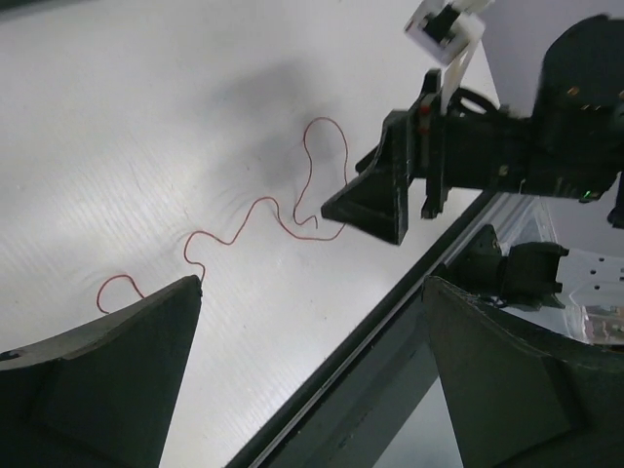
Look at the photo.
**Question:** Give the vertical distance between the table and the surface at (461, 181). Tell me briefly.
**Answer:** It's 18 centimeters up.

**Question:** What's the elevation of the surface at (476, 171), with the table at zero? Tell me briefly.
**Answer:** It's 19 centimeters up.

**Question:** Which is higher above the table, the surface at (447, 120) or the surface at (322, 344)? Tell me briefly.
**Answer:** It's the surface at (447, 120).

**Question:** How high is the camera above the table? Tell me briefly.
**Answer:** It's 34 centimeters up.

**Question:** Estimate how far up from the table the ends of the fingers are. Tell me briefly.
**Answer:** I'd estimate 22 centimeters.

